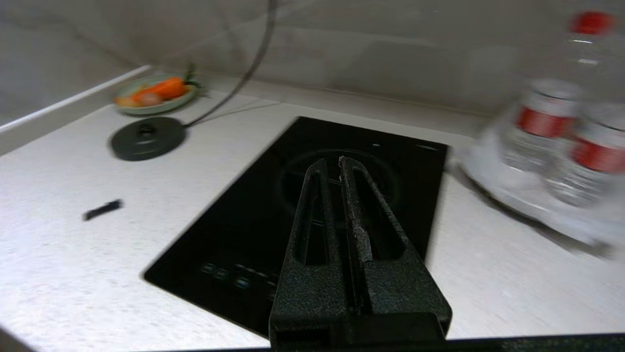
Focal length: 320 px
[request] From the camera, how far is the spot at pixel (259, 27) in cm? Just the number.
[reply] 66.5
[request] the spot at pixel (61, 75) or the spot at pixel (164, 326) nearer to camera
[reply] spot at pixel (164, 326)
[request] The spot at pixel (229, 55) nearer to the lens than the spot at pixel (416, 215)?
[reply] No
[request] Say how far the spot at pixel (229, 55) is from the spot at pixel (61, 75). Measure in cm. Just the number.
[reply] 37.0
